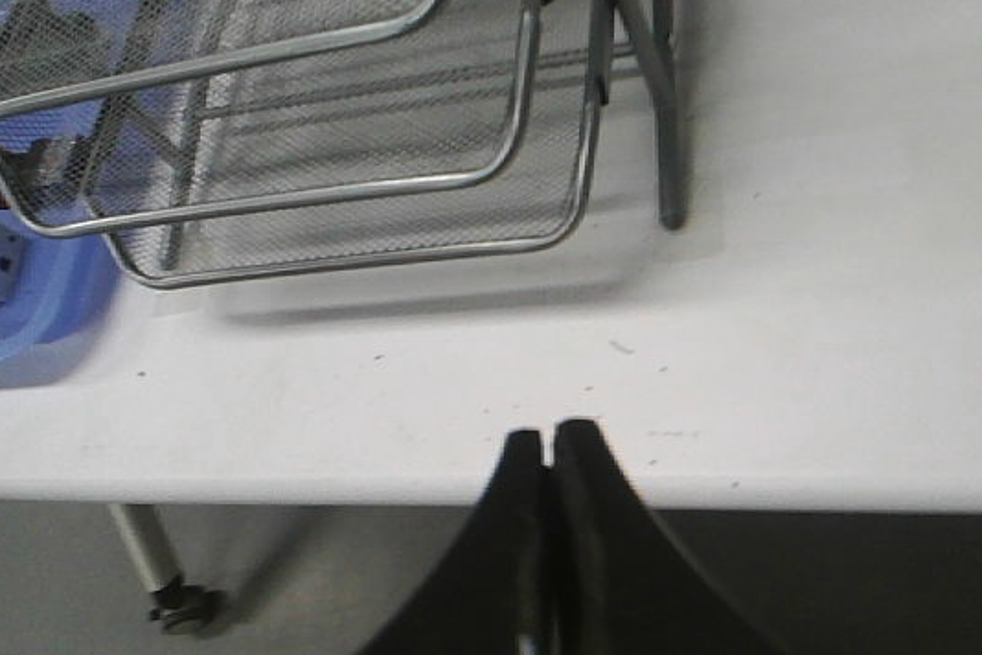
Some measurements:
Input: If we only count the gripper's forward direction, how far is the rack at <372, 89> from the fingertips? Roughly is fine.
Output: ~39 cm
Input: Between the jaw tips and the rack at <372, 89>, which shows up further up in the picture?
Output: the rack at <372, 89>
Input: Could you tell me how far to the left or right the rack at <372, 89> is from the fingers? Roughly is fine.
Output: 10 cm to the left
